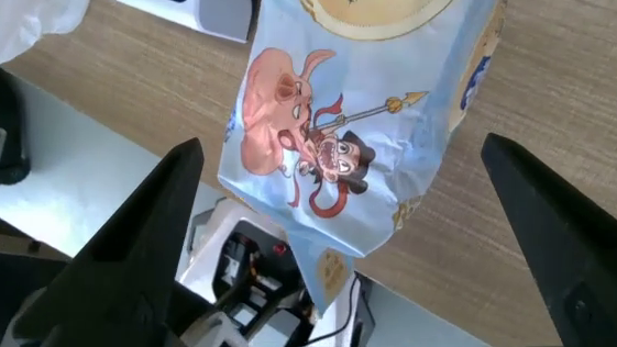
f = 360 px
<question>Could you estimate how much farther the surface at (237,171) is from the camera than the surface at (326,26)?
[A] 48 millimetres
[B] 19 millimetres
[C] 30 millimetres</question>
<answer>[C] 30 millimetres</answer>
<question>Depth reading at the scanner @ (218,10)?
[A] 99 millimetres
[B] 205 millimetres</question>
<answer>[B] 205 millimetres</answer>
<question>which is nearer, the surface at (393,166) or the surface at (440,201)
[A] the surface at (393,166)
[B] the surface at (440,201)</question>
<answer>[A] the surface at (393,166)</answer>
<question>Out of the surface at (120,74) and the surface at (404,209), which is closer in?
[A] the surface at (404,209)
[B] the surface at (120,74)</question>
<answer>[A] the surface at (404,209)</answer>
